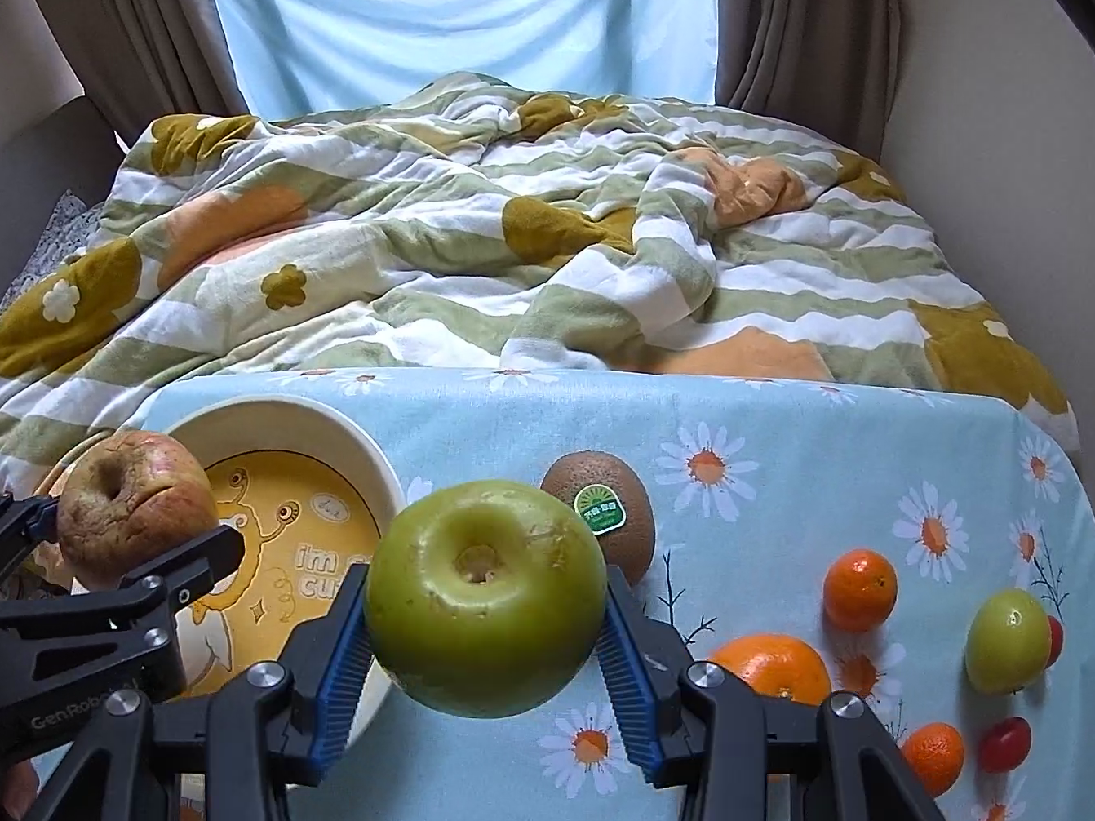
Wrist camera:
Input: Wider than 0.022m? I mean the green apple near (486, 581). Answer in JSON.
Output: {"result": true}
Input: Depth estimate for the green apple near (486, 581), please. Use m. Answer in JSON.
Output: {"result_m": 0.088}
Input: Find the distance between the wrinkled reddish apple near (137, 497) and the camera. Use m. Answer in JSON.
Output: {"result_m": 0.142}
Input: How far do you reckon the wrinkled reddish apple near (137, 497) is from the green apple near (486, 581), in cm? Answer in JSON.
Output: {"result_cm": 13.0}
